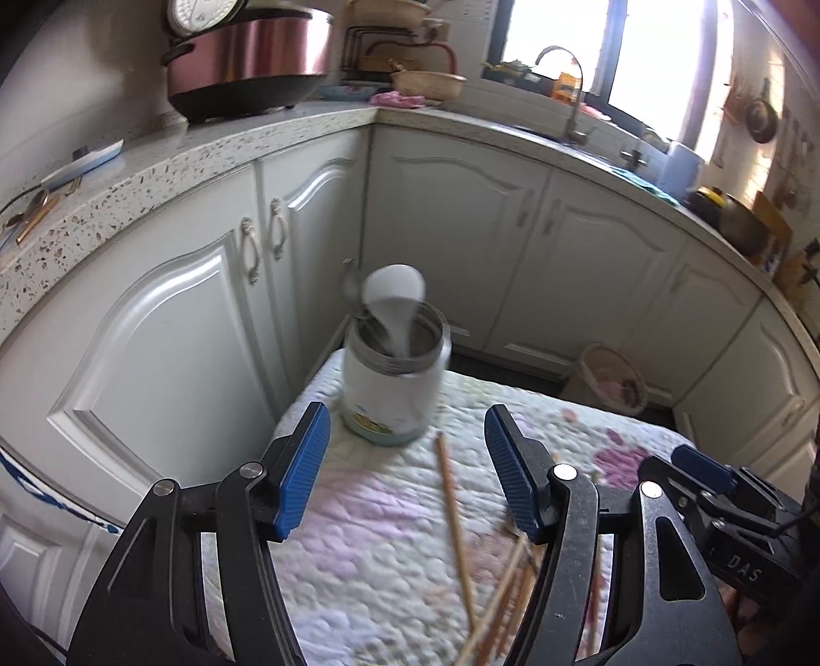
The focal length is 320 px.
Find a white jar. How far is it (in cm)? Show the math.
Location: (388, 396)
Edge pixels: (343, 368), (442, 377)
Size in pixels = sqrt((442 - 343)^2 + (377 - 368)^2) = 99 px
Actual size ≈ 8.8 cm
Depth = focal length * actual size / size in pixels = 320 * 8.8 / 99 = 28.4 cm
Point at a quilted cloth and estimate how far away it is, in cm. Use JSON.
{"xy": [365, 572], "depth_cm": 21.9}
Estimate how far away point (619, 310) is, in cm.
80.5
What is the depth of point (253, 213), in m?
0.385
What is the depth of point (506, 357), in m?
1.052
